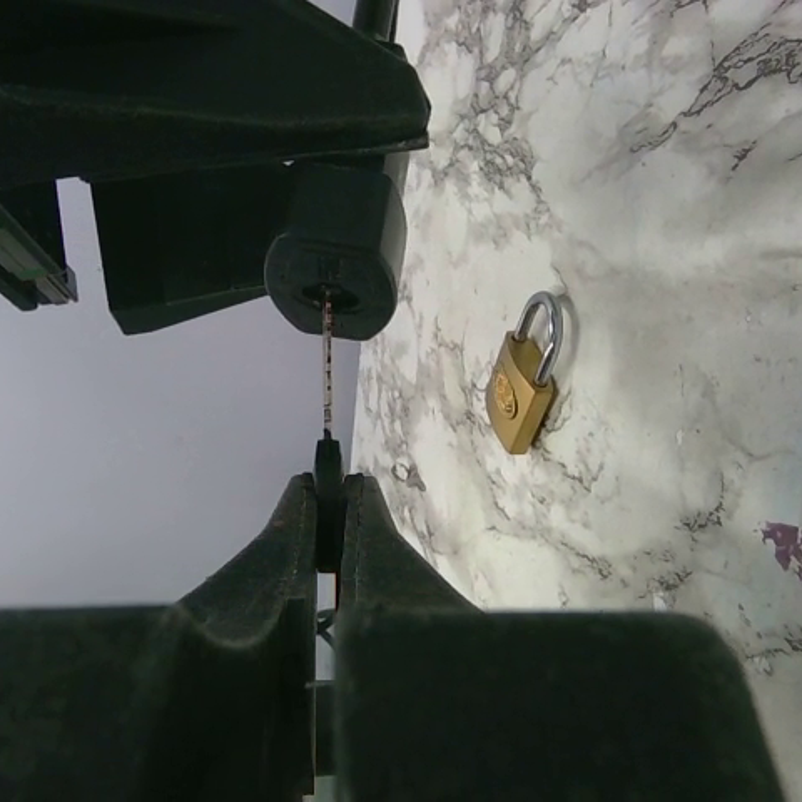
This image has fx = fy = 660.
the small brass padlock longest dimension: 2 inches.
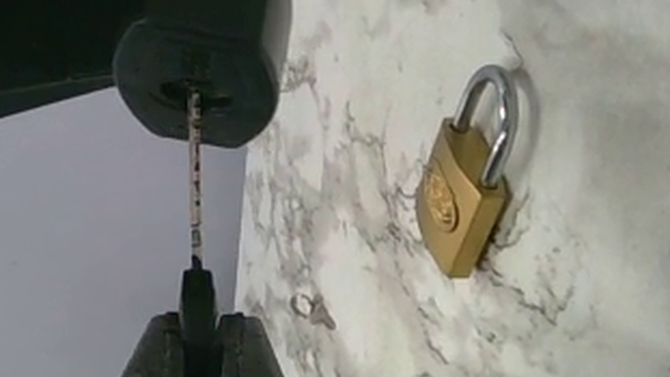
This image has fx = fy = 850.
the brass padlock longest dimension: 2 inches.
